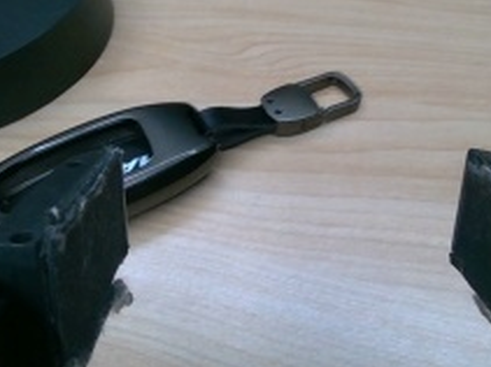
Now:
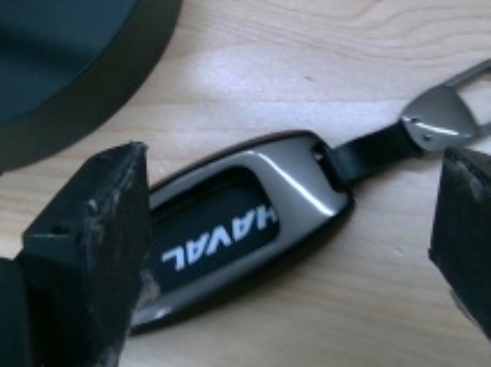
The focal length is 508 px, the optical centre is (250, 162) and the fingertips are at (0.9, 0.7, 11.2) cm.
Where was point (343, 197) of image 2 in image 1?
[207, 141]
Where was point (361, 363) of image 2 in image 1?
[219, 278]
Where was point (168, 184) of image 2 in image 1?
[62, 135]
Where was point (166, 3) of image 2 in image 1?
[91, 32]
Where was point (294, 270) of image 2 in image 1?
[166, 208]
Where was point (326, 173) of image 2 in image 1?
[196, 126]
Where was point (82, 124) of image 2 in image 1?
[11, 107]
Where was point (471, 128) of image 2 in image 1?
[313, 110]
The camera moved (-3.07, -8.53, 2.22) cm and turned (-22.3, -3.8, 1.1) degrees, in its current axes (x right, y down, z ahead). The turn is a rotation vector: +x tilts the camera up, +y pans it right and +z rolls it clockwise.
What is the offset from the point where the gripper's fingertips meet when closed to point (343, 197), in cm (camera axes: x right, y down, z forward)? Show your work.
Match in image 1: (207, 141)
Lens distortion: small
Without the rotation = (207, 141) rotated by (22.3, 3.8, -1.1) degrees = (236, -70)
Disparity in y = -70 − 197 = -267 px
Pixels from centre = -70 − 162 = -232 px
Depth = (focal length × move down − pixels from centre × move ahead) ÷ disparity = (508 × (-8.53) − (-232) × 2.22) ÷ (-267) = (-4333.24 − (-515.04)) ÷ (-267) = -3818.2 ÷ (-267) = 14.3 cm
Right of the camera = (x − centre x) × depth ÷ focal length = (343 − 250) × 14.3 ÷ 508 = 2.6 cm
Down from the camera = (y − centre y) × depth ÷ focal length = (197 − 162) × 14.3 ÷ 508 = 1.0 cm
Offset = (right, down, depth) − fingertips = (2.6, 1.0, 14.3) − (0.9, 0.7, 11.2) = (1.7, 0.3, 3.1) cm
Is that point where the fingertips would close? no
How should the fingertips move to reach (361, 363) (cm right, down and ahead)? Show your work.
Match in image 1: (219, 278)
Lens distortion: small
Without the rotation = (219, 278) rotated by (22.3, 3.8, -1.1) degrees = (254, 78)
Disparity in y = 78 − 363 = -285 px
Pixels from centre = 78 − 162 = -84 px
Depth = (focal length × move down − pixels from centre × move ahead) ÷ disparity = (508 × (-8.53) − (-84) × 2.22) ÷ (-285) = (-4333.24 − (-186.48)) ÷ (-285) = -4146.76 ÷ (-285) = 14.6 cm
Right of the camera = (x − centre x) × depth ÷ focal length = (361 − 250) × 14.6 ÷ 508 = 3.2 cm
Down from the camera = (y − centre y) × depth ÷ focal length = (363 − 162) × 14.6 ÷ 508 = 5.8 cm
Offset = (right, down, depth) − fingertips = (3.2, 5.8, 14.6) − (0.9, 0.7, 11.2) = (2.3, 5.1, 3.4) cm
Is that point where the fingertips would close? no
